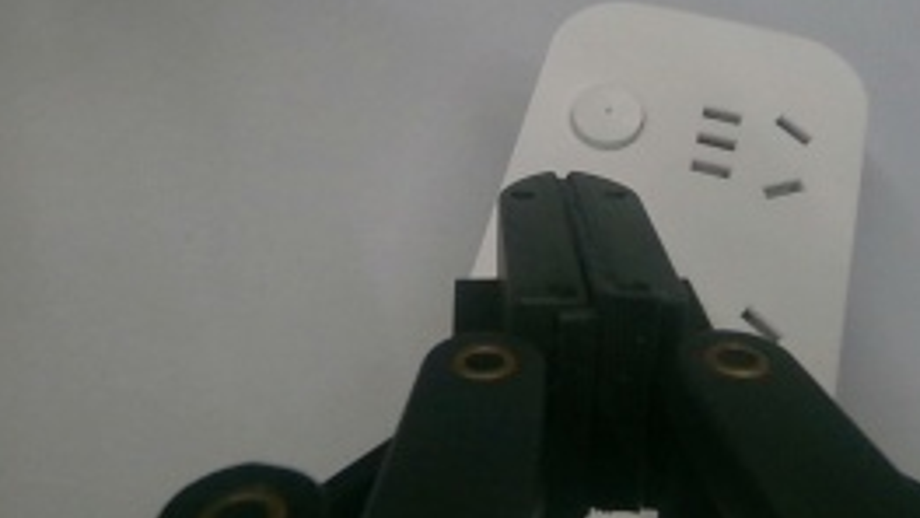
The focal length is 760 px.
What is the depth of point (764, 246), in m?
0.143
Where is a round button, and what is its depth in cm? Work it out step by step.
Location: (606, 110)
Opposite edges: (571, 117), (641, 117)
Apparent size = 641 - 571 = 70 px
Actual size ≈ 1.4 cm
Depth = focal length × actual size / apparent size = 760 × 1.4 / 70 = 15.2 cm
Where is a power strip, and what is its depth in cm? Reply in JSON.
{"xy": [697, 110], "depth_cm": 15.8}
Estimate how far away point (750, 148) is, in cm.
15.3
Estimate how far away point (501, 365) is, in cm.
7.0
